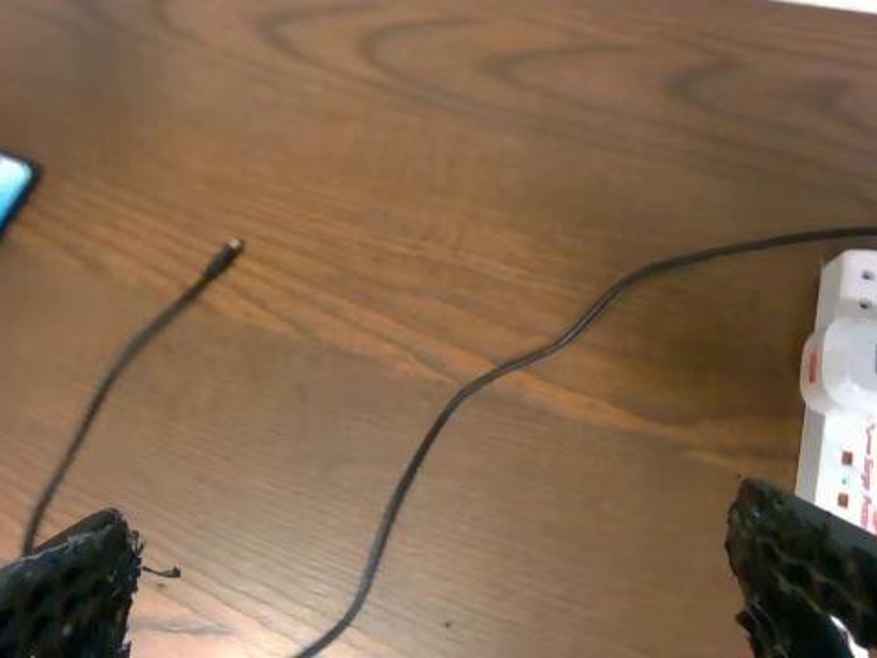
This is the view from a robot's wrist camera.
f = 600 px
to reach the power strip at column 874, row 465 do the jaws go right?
yes
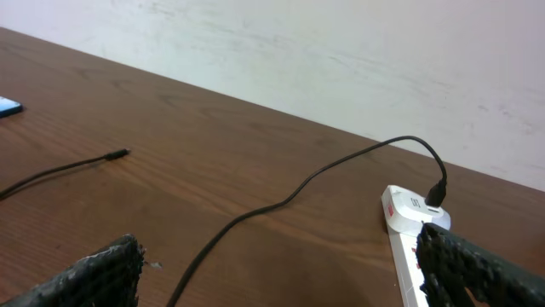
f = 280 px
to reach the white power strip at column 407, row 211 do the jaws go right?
yes
